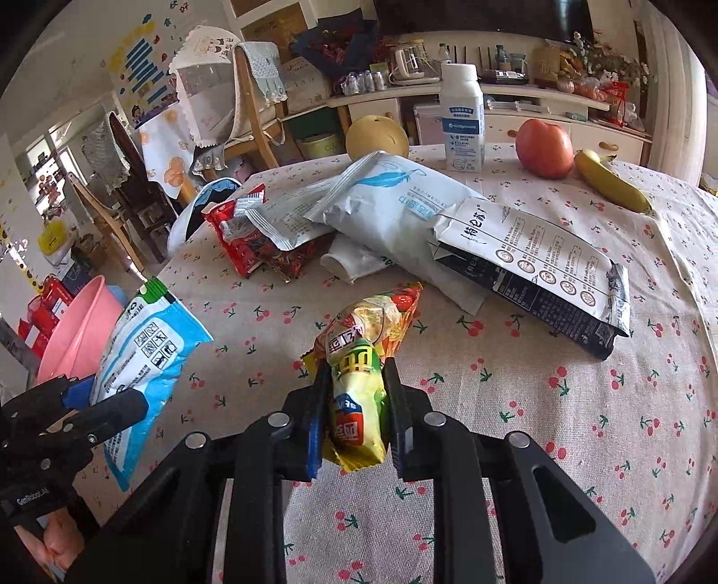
Prompt: Looking at this photo, what's the depth of the point at (x=576, y=195)?
a: 22.0 cm
b: 11.3 cm
Response: a: 22.0 cm

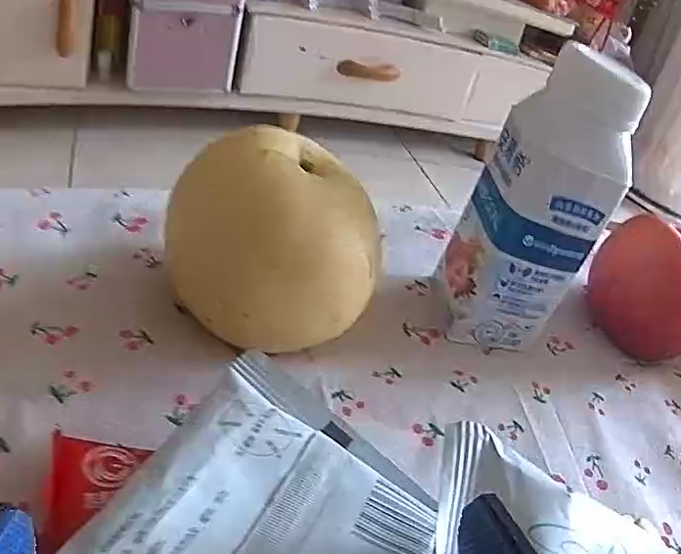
Prompt: Looking at this photo, what's the depth of the point at (x=178, y=417)?
a: 19.4 cm
b: 11.4 cm
c: 6.7 cm
d: 3.9 cm
Response: a: 19.4 cm

